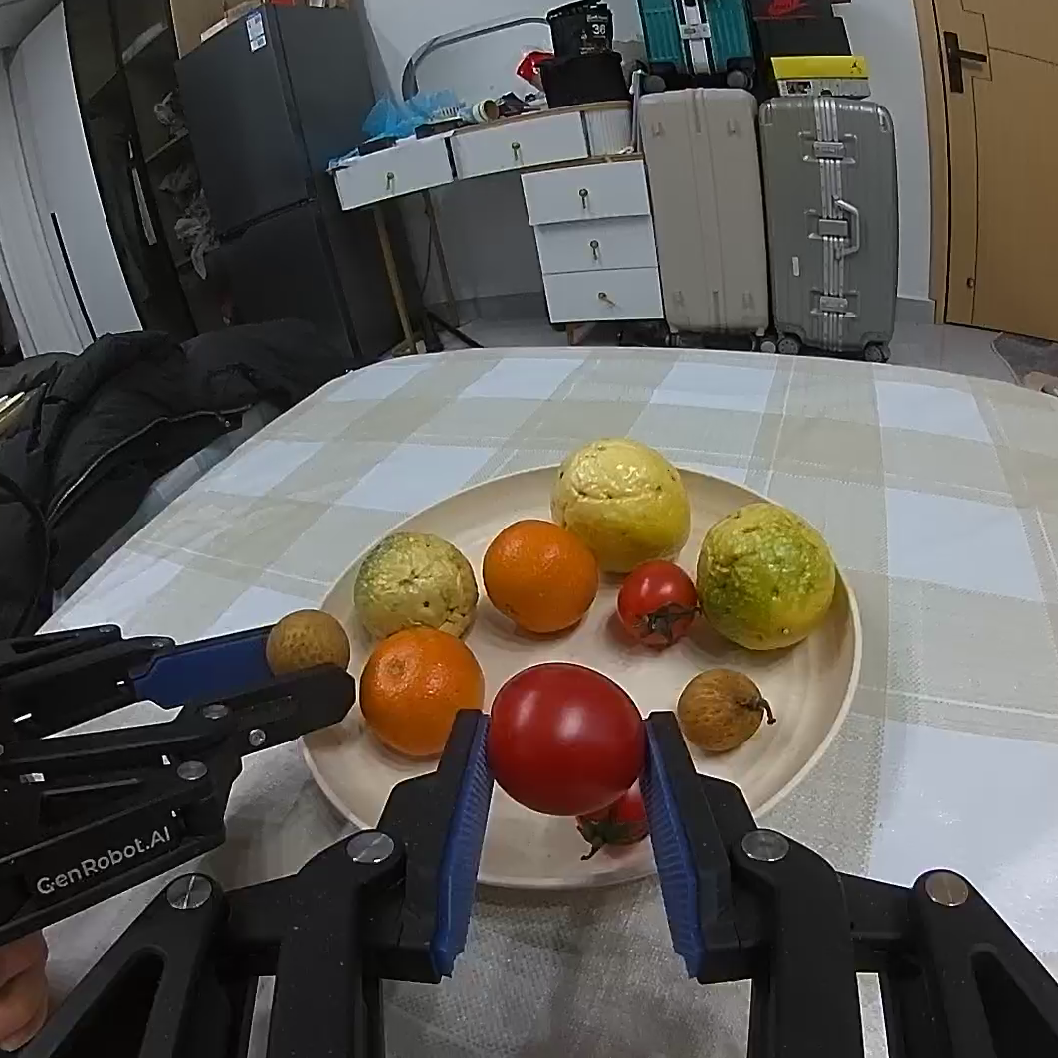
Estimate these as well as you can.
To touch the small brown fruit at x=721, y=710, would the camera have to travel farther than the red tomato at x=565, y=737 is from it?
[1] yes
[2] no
[1] yes
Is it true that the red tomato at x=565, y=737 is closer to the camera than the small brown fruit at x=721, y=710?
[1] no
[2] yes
[2] yes
